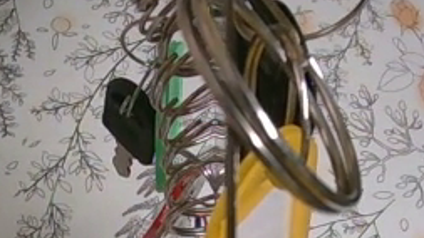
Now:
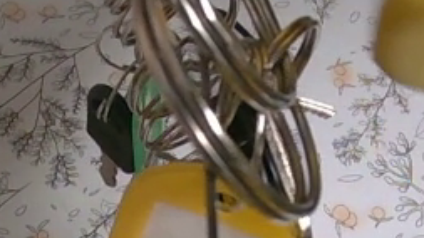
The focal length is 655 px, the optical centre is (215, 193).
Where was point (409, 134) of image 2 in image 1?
[372, 87]
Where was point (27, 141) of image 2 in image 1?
out of view
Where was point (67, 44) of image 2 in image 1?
out of view
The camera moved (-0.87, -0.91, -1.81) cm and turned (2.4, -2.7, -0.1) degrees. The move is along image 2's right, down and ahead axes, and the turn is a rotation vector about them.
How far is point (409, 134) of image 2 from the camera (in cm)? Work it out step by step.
Match in image 1: (372, 87)
Lens distortion: small
Corrected for the turn = (372, 87) rotated by (-2.4, 2.7, 0.1) degrees = (404, 114)
Disparity in y = 114 - 134 = -20 px
Pixels from centre = 114 - 193 = -79 px
Depth = (focal length * move down - pixels from centre * move ahead) / disparity = (655 * (-0.91) - (-79) * (-1.81)) / (-20) = (-596.05 - 142.99) / (-20) = -739.04 / (-20) = 37.0 cm
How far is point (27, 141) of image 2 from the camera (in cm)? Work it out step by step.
Match in image 1: out of view, so can't triangulate
Depth by eye ≈ 31.1 cm
